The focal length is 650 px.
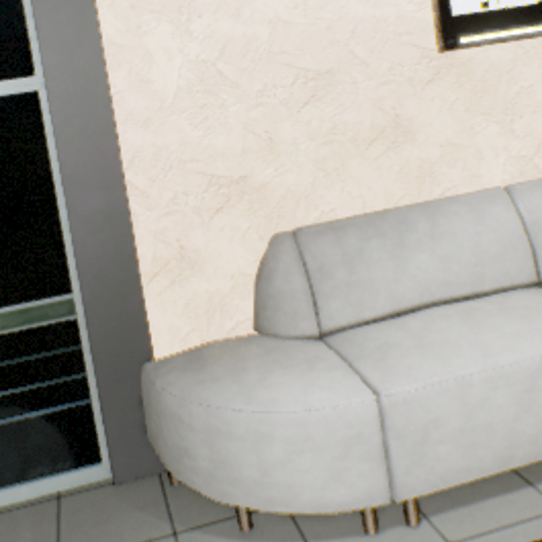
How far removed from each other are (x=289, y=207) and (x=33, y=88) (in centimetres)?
142

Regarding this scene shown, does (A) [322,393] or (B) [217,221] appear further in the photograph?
(B) [217,221]

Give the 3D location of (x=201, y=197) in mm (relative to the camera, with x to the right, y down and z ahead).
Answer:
(-359, -384, 3273)

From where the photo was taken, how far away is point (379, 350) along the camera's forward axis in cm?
306

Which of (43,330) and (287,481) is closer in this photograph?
(287,481)

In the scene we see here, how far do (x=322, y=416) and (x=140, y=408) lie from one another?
1.08m

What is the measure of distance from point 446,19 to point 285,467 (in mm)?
2332

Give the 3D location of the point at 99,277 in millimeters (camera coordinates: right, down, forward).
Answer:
(-846, 15, 3183)

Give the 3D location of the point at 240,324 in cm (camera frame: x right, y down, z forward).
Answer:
(-18, 24, 350)

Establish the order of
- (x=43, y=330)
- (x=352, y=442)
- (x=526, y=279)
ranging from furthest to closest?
(x=526, y=279) > (x=43, y=330) > (x=352, y=442)

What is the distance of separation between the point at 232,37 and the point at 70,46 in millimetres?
803

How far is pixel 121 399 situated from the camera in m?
3.37

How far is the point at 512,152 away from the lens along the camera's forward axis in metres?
3.75

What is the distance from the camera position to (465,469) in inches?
116

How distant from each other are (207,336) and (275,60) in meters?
1.45

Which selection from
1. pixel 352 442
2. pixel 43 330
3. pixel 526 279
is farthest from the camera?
pixel 526 279

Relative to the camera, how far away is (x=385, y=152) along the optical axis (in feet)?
11.6

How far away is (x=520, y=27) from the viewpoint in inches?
139

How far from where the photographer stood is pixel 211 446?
9.49 ft

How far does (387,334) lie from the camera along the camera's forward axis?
3184 millimetres

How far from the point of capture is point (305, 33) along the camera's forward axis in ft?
10.6

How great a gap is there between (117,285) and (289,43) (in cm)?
149
